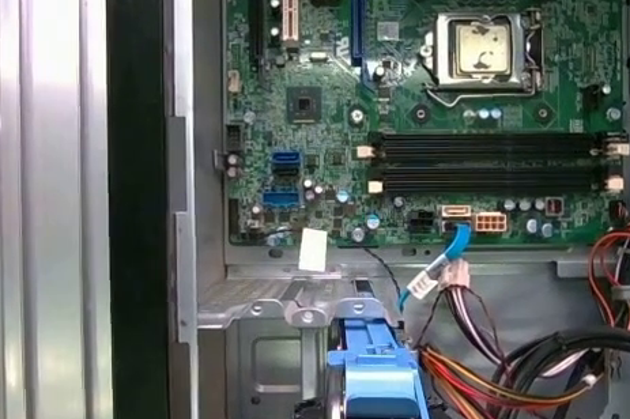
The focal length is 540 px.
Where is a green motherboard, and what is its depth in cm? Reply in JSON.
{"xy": [426, 55], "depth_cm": 32.7}
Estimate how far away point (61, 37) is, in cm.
35.0
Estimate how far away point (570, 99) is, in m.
0.330
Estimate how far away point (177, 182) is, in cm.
18.0
